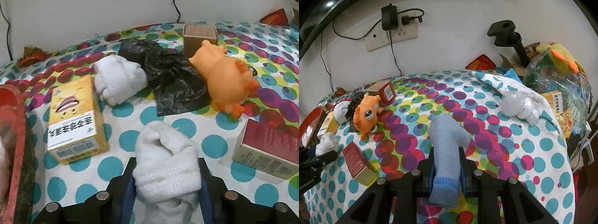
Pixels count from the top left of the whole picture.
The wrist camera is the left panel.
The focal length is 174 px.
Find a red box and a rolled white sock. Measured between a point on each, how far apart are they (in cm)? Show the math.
Red box: at (272, 149), depth ≈ 11.6 cm
Rolled white sock: at (165, 163), depth ≈ 9.9 cm
Offset across the image ≈ 8.3 cm
Depth offset = 11.6 - 9.9 = 1.7 cm
Distance = √(offset across the image² + depth offset²) = √(8.3² + 1.7²) = 8.5 cm
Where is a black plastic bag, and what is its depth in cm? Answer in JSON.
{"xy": [171, 79], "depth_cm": 17.9}
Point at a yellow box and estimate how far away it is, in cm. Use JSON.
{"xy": [73, 120], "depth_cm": 14.1}
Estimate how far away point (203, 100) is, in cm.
17.9
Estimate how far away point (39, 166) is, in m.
0.14
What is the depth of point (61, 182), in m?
0.13
